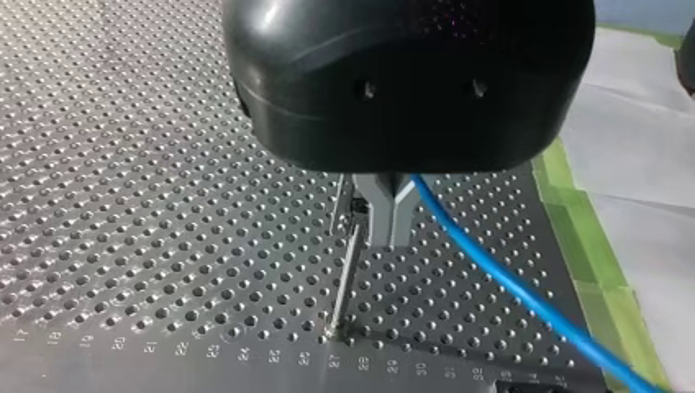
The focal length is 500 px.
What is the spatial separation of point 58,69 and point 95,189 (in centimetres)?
19.4

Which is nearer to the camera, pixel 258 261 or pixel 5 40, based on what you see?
pixel 258 261

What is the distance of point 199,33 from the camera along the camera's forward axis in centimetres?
61.1

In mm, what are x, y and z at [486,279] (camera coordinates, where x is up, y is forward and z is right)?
(-55, 409, 109)

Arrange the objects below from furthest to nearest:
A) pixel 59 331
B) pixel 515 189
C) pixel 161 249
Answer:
1. pixel 515 189
2. pixel 161 249
3. pixel 59 331

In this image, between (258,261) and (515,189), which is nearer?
(258,261)

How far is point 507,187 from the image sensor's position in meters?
0.49

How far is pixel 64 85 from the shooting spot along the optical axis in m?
0.50

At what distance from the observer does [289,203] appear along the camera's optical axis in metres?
0.43

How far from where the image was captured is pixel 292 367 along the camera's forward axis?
12.91 inches

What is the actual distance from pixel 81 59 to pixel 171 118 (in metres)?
0.14

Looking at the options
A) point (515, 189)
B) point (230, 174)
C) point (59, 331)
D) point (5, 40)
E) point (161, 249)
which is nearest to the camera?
point (59, 331)

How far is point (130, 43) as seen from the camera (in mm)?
574

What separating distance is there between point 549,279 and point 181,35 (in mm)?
496

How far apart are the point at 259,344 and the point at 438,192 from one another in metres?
0.23

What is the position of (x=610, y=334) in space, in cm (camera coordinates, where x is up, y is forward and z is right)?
(-9.4, 38.3, 19.7)

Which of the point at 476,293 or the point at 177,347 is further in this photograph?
the point at 476,293

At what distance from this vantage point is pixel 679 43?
2.739ft

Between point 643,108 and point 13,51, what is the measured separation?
761mm

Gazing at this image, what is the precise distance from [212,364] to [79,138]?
0.860 ft

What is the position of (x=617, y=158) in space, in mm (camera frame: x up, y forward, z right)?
(61, 560, 296)

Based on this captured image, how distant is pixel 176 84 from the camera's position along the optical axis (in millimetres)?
533

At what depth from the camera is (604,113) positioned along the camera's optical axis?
630mm
